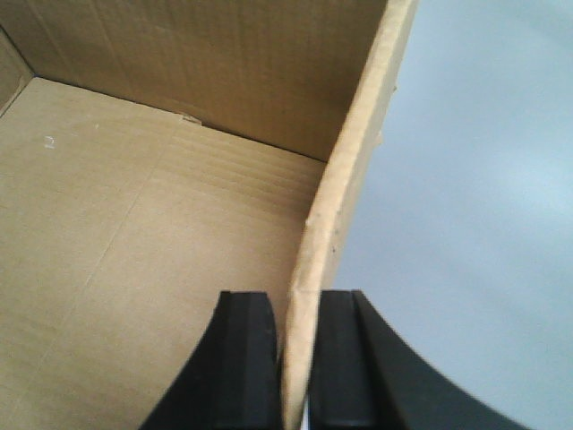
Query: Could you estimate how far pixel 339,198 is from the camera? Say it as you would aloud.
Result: Four inches
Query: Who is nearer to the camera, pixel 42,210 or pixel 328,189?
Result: Pixel 328,189
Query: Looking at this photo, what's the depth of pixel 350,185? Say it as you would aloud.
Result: Four inches
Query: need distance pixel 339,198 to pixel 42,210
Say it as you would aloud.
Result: Eleven inches
